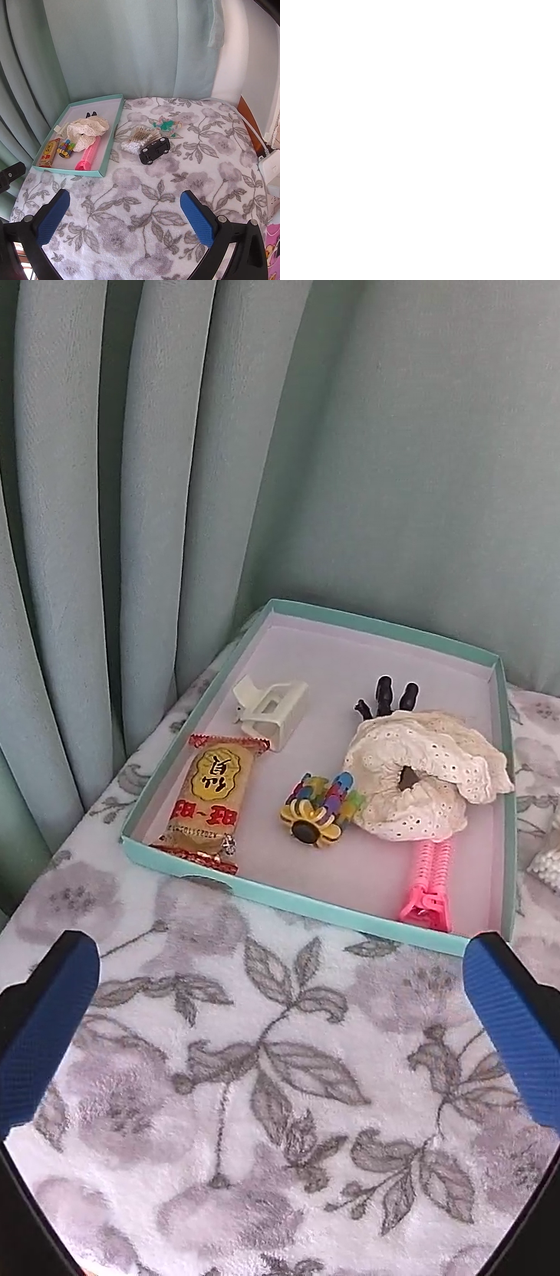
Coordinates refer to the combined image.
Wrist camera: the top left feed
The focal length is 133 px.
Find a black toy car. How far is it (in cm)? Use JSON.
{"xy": [155, 153], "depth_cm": 27.1}
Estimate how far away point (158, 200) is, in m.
0.223
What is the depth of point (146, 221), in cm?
20.4
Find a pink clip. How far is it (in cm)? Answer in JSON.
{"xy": [88, 156], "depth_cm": 29.3}
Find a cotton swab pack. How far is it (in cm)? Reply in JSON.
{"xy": [139, 139], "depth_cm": 28.0}
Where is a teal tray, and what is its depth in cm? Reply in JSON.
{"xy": [69, 171], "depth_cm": 27.7}
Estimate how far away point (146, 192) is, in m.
0.238
